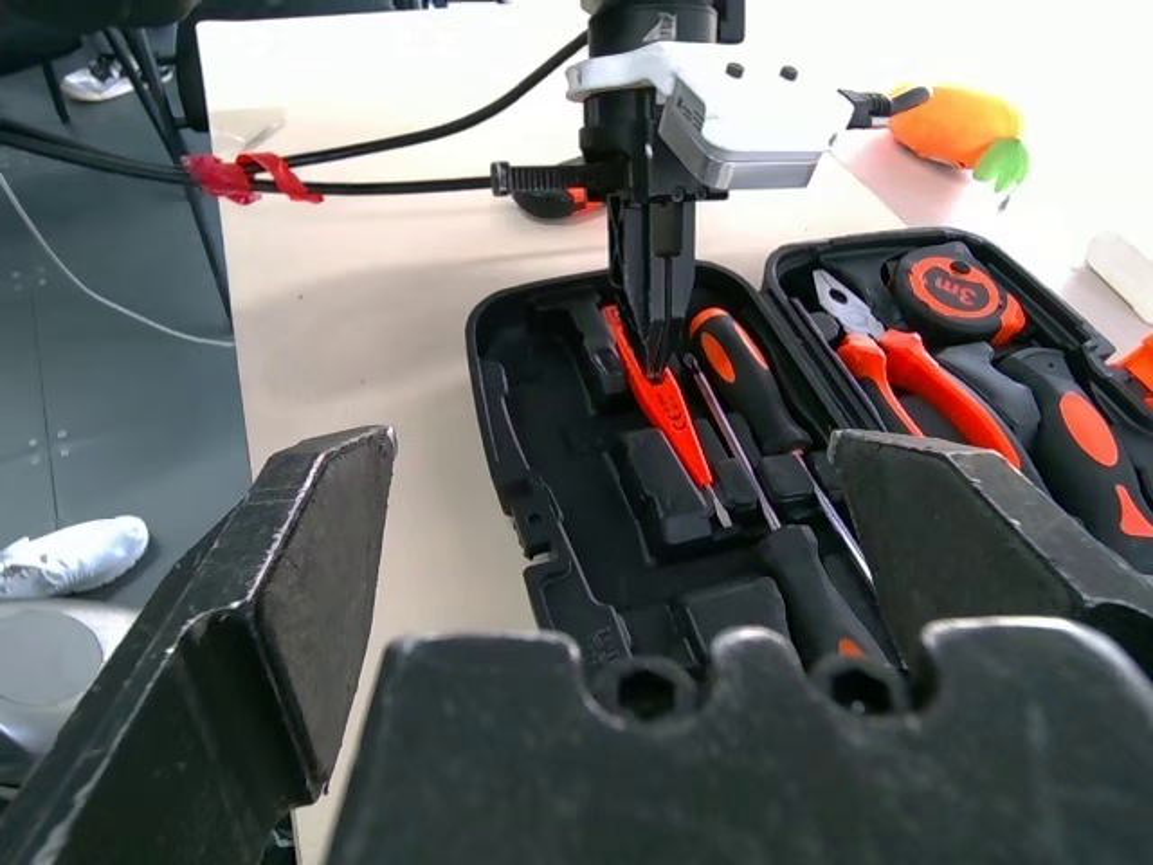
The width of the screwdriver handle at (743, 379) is 2.2 cm.
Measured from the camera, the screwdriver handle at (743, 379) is 29.8 cm away.
